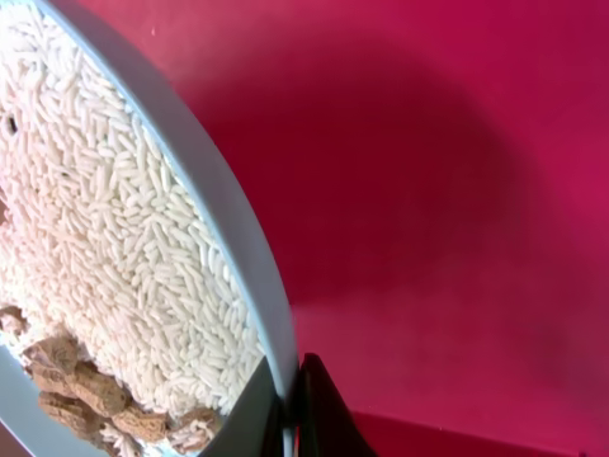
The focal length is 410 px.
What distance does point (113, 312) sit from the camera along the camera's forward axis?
0.13 m

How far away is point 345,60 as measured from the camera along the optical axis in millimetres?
167

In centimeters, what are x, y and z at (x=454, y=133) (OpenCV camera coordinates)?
(5.9, -3.7, 16.2)

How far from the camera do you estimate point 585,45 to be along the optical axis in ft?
0.47

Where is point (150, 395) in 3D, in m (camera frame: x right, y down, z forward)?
(-0.052, 0.056, 0.136)

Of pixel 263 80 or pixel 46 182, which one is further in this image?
pixel 263 80

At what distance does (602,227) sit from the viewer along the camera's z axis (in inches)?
6.17

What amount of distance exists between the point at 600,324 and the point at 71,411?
0.21 m

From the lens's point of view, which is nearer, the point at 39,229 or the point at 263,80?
the point at 39,229

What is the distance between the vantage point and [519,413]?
0.600ft

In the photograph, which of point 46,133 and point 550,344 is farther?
point 550,344

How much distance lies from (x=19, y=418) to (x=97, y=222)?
0.378 feet

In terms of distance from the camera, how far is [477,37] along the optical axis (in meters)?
0.15

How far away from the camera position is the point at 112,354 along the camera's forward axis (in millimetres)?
139

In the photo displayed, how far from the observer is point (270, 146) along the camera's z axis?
0.602 ft

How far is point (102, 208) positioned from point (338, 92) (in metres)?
0.10

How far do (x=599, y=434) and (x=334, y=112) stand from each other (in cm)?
17.7

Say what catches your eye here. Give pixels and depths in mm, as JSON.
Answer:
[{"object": "plate", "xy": [79, 217], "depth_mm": 126}, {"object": "beige crumbs", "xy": [79, 380], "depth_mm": 145}]
